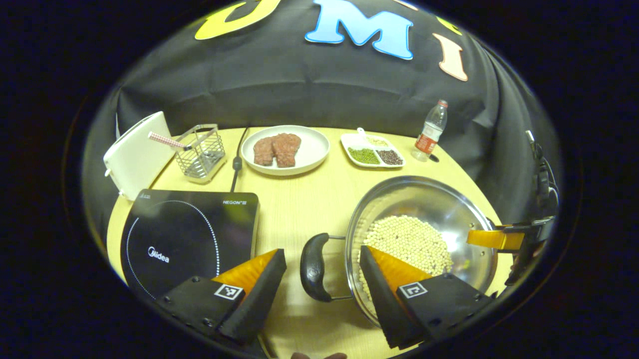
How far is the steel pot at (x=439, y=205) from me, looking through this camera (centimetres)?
about 21.0 cm
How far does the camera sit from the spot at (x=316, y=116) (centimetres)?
about 45.2 cm
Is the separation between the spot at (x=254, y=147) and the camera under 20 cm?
no
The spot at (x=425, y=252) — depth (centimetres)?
about 17.4 cm
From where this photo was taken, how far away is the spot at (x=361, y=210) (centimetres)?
about 16.4 cm
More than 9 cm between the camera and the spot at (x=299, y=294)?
yes
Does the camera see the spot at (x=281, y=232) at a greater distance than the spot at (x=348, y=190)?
no
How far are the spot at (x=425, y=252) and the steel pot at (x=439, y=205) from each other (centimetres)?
about 9.4 cm
